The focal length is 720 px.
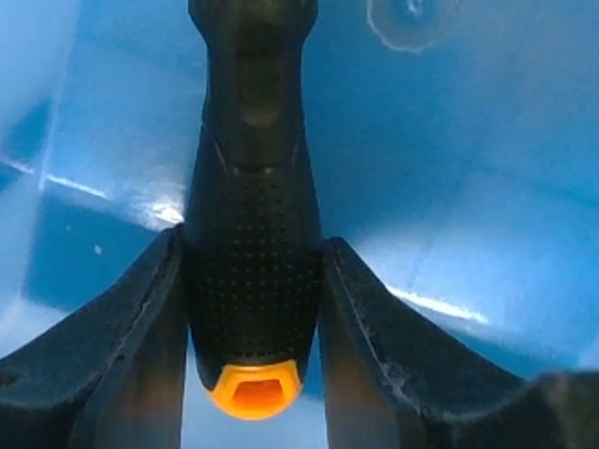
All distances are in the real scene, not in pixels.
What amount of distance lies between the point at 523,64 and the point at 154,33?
0.071m

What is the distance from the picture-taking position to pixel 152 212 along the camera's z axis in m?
0.156

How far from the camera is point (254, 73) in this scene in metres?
0.110

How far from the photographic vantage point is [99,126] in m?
0.148

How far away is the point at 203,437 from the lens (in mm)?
171

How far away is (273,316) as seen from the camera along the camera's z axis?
130 mm

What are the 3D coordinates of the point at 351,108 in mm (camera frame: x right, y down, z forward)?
(10, -23, 141)

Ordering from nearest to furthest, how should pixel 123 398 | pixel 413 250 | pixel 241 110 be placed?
pixel 123 398
pixel 241 110
pixel 413 250

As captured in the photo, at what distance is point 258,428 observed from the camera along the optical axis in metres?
0.175

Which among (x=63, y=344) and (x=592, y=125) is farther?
(x=592, y=125)

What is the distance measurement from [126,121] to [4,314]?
0.180 ft

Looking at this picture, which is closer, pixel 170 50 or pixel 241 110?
pixel 241 110

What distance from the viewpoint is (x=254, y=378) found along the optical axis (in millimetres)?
136

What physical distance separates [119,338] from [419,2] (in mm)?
81

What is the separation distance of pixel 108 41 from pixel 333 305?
0.071 m

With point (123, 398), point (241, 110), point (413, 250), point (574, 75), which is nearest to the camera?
point (123, 398)

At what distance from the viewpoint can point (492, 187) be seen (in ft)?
0.479

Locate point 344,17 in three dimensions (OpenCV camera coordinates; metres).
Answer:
(0.008, -0.039, 0.132)

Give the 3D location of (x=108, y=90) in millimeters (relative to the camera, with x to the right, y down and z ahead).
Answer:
(-39, -28, 144)

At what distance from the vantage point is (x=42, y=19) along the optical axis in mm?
126

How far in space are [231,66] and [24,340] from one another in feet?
0.306

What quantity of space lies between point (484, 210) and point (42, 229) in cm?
9.7

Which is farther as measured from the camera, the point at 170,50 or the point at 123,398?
the point at 170,50
